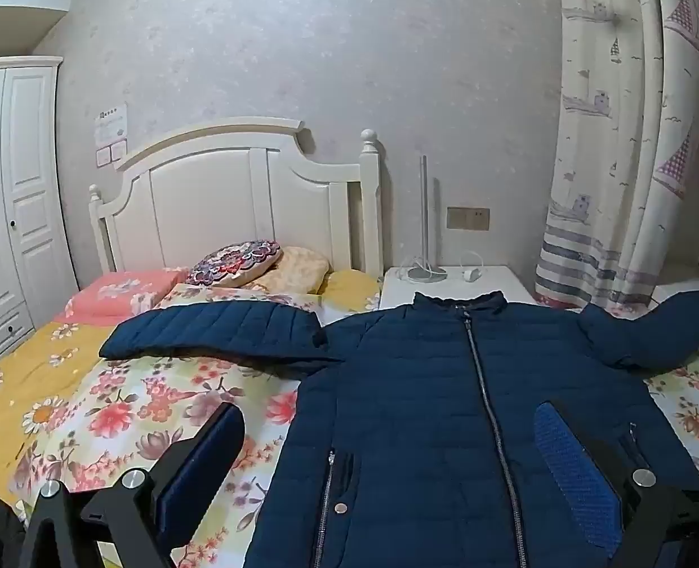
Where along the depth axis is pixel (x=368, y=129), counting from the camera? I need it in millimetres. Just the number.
1222

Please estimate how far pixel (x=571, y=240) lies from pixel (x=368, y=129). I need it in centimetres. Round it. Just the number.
83

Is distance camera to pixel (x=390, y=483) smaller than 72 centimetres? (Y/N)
Y.

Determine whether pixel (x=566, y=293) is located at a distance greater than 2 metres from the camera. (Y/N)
N.

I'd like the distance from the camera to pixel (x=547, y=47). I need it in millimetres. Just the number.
995

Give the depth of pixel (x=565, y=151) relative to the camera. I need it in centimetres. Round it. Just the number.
94

